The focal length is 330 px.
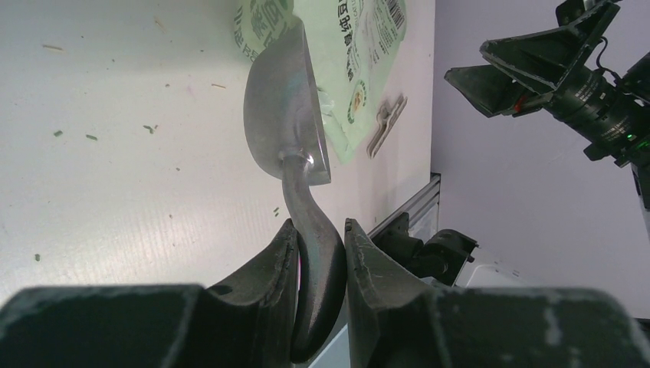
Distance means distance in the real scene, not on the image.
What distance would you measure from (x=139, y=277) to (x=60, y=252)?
5.8 cm

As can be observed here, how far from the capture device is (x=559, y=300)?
33 millimetres

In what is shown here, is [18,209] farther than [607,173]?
No

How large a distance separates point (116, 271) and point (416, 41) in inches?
23.20

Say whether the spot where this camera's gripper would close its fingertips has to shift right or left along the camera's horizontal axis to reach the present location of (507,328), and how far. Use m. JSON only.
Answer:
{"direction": "right", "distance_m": 0.019}

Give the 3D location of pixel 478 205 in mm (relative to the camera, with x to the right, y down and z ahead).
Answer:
(370, 50, 799)

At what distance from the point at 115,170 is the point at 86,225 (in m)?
0.041

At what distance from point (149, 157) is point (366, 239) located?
206mm

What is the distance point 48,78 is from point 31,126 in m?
0.030

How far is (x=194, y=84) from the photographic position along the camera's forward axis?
270 millimetres

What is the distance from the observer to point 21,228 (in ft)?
0.639

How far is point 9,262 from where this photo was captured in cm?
19.3

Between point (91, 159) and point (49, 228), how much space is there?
5.0cm

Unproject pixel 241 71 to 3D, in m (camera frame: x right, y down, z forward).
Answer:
(-0.079, -0.106, 0.306)

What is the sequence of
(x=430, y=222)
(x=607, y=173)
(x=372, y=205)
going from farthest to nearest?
(x=430, y=222) → (x=607, y=173) → (x=372, y=205)

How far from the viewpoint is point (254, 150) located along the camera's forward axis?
17.5 cm

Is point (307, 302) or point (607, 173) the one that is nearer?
point (307, 302)

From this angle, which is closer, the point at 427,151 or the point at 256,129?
the point at 256,129

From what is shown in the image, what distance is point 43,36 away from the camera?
0.191 meters

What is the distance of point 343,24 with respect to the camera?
283 mm

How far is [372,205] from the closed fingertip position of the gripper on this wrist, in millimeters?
415

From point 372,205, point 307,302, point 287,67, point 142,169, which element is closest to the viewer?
point 307,302

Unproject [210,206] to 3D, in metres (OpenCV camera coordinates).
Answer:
(-0.106, 0.019, 0.299)

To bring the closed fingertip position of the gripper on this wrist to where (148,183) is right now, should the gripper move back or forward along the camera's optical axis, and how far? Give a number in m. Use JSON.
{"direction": "forward", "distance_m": 0.102}

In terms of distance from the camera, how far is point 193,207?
286 millimetres

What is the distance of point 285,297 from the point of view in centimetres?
6.4

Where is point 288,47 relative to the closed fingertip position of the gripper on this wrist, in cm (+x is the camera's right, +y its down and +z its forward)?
(-1.8, -8.7, 1.5)
